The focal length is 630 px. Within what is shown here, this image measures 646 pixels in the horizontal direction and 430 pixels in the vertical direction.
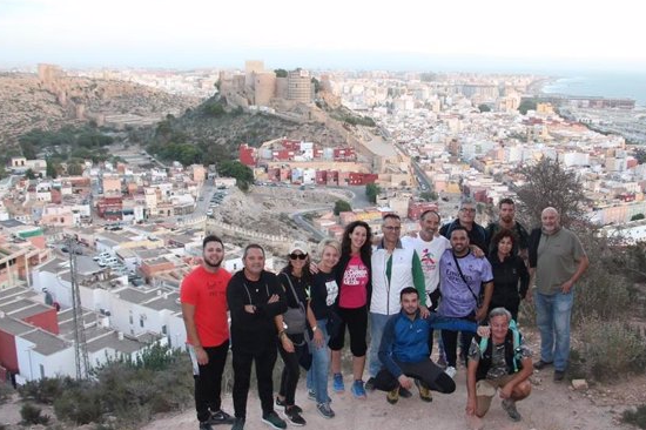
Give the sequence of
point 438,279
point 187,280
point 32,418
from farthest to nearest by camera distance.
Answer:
point 32,418 → point 438,279 → point 187,280

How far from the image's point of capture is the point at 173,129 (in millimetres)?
44957

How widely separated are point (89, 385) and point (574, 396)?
4332 mm

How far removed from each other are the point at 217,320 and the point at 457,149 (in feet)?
188

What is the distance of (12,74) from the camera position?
75.9 m

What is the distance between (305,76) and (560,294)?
1718 inches

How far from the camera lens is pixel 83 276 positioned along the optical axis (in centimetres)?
1424

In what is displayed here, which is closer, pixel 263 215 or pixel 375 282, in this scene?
pixel 375 282

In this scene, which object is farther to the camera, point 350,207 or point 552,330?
point 350,207

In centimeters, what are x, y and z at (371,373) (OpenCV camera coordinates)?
(30, 97, 388)

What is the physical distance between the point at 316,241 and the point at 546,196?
58.2 ft

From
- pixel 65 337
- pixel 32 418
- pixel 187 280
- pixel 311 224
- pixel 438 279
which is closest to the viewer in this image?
pixel 187 280

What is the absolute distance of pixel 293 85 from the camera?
1804 inches

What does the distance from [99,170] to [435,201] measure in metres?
17.6

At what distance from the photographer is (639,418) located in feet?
10.6

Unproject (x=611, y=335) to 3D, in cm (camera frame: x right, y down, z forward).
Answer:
(177, 74, 380)

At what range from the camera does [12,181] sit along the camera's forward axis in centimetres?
3026

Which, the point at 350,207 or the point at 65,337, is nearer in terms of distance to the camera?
the point at 65,337

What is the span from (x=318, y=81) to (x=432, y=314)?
51.0 m

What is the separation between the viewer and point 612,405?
138 inches

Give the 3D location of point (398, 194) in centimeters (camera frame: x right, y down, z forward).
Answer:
(416, -113, 3438)

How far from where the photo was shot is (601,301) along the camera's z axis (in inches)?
196

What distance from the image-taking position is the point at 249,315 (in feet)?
10.4
